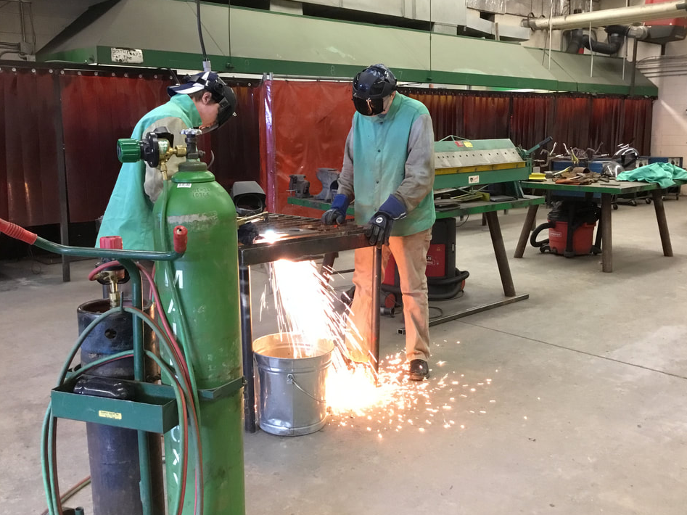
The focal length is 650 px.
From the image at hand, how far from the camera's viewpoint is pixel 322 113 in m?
6.80

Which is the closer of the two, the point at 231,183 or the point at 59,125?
the point at 59,125

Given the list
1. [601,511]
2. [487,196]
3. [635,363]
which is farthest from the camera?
[487,196]

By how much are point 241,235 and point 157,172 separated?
0.45 meters

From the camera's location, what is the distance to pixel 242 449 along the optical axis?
1.75m

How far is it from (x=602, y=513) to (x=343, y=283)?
11.7ft

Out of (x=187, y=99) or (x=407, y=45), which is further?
(x=407, y=45)

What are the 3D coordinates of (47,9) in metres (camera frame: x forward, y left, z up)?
(6.68, 3.05, 2.56)

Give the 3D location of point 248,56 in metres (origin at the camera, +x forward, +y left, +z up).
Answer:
(6.68, 0.98, 2.09)

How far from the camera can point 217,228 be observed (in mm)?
1594

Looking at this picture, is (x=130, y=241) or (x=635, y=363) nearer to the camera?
(x=130, y=241)

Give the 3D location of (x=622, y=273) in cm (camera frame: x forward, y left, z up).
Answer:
(595, -258, -14)

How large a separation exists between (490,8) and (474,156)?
6.92 m

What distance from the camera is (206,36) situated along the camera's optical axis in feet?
21.3

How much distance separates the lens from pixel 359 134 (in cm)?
349

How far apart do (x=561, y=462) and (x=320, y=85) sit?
5.04m

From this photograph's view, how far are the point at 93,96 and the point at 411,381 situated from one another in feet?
14.7

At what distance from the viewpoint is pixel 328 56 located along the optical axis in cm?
731

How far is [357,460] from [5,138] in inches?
190

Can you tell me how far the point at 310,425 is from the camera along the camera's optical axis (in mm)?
2883

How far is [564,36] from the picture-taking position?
1246cm

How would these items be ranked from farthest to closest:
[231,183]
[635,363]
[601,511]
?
1. [231,183]
2. [635,363]
3. [601,511]

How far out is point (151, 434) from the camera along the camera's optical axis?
1629mm
